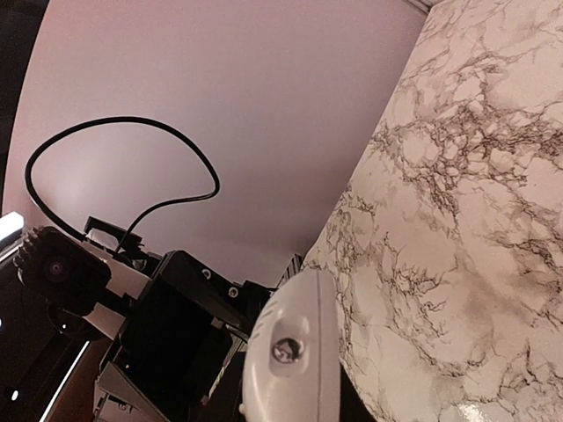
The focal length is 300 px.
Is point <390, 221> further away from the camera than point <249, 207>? No.
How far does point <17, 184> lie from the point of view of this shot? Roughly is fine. 27 inches, roughly.
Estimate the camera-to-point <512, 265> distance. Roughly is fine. The depth is 8 inches.
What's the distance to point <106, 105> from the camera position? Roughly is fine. Somewhere near 25 inches.
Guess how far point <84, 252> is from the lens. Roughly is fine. Estimated at 6 inches.
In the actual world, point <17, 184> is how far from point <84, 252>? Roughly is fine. Looks like 34 inches.
